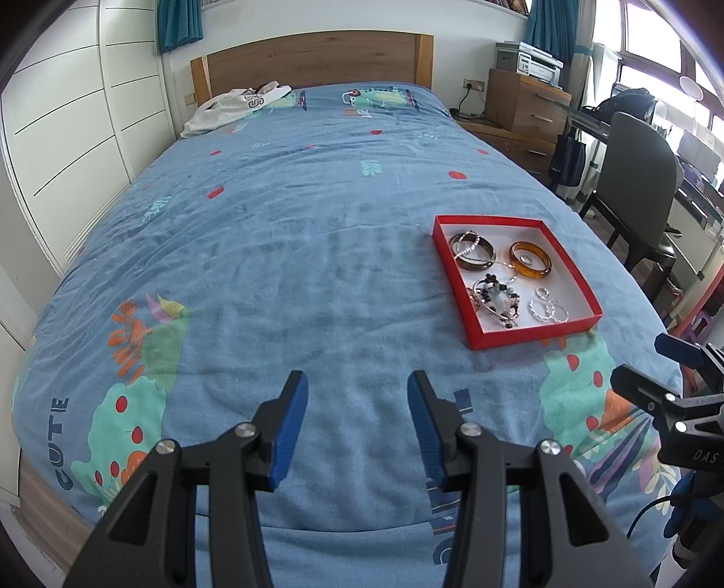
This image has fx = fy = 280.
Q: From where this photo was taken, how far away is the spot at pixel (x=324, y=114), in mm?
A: 1010
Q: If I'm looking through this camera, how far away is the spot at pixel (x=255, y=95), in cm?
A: 107.7
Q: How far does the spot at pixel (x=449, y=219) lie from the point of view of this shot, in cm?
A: 38.7
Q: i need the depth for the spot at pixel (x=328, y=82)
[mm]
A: 1326
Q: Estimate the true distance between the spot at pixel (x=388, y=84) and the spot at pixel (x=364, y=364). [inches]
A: 62.5
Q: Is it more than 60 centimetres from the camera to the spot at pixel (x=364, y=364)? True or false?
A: False.
